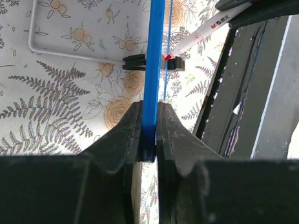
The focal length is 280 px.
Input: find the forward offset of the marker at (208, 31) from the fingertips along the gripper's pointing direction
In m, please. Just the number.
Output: 0.080
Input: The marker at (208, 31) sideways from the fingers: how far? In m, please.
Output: right: 0.041
